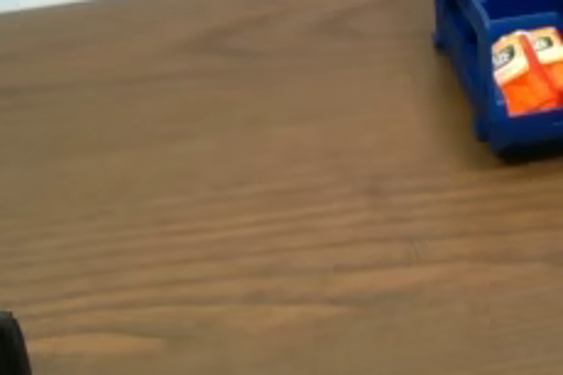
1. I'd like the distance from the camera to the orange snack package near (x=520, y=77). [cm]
40.5
